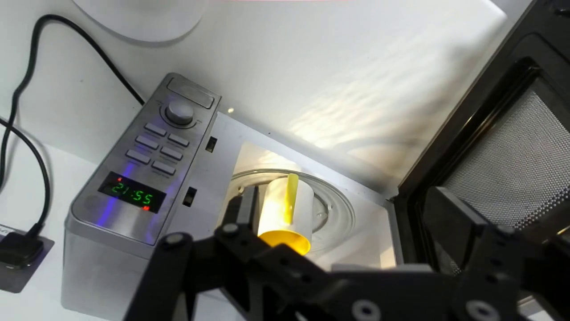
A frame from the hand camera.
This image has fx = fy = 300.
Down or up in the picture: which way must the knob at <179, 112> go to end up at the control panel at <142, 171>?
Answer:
down
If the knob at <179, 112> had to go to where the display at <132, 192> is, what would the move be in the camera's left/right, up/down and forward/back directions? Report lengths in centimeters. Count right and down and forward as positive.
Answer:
[-2.1, 8.8, -7.4]
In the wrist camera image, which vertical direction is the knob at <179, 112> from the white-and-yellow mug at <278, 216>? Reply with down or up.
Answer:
up
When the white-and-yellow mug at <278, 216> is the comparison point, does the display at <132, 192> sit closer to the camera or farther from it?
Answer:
closer
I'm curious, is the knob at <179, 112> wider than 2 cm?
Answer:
yes
